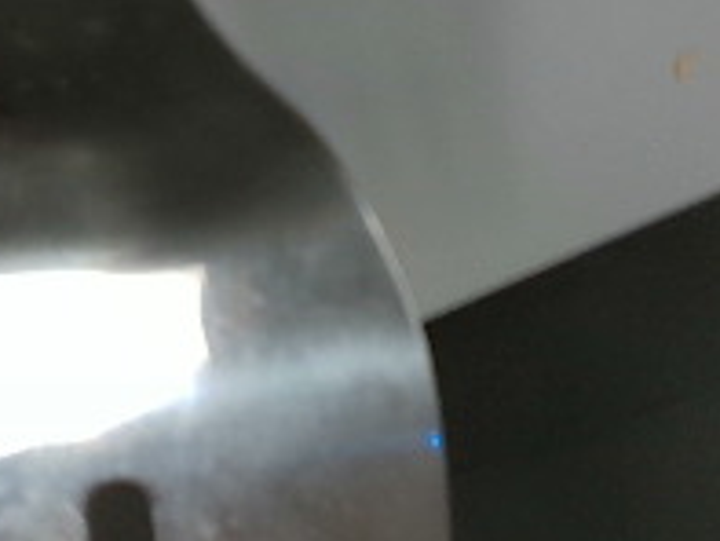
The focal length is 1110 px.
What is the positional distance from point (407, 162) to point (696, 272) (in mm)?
237

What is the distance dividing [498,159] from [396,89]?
0.03 meters

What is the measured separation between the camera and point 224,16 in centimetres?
19.6

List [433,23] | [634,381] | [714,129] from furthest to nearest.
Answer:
[634,381] > [714,129] > [433,23]

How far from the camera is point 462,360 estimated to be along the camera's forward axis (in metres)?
0.44

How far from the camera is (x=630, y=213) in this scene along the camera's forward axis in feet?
0.84

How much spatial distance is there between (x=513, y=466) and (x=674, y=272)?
101 mm

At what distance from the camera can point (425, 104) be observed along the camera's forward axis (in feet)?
0.72

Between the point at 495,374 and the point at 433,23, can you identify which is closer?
the point at 433,23

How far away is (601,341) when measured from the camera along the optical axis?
430 millimetres

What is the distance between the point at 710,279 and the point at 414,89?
0.25 meters

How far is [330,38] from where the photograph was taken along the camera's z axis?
20.5cm

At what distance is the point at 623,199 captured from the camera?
252 millimetres

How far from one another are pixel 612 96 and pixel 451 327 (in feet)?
0.77

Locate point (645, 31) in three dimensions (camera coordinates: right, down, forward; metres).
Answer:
(0.056, -0.047, 0.220)

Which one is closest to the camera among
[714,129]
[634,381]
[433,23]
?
[433,23]

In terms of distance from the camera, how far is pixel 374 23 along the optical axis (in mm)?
205

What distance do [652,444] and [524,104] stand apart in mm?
205

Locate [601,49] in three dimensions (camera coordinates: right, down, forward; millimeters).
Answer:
(47, -44, 221)

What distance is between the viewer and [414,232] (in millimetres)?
245

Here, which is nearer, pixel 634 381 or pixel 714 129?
pixel 714 129

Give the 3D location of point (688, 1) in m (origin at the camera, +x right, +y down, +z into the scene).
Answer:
(0.063, -0.052, 0.218)
